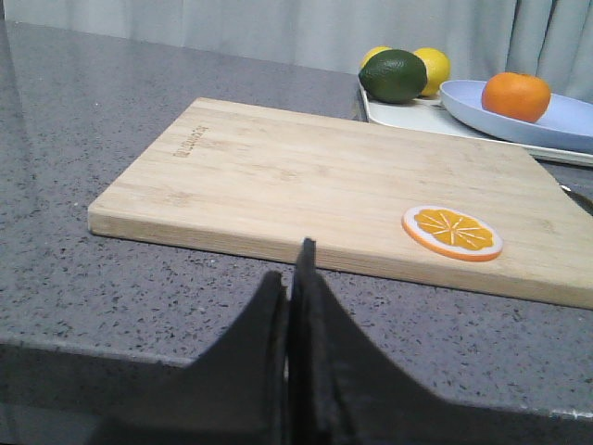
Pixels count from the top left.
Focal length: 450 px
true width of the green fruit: 76 mm
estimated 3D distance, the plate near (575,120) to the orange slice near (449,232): 454 mm
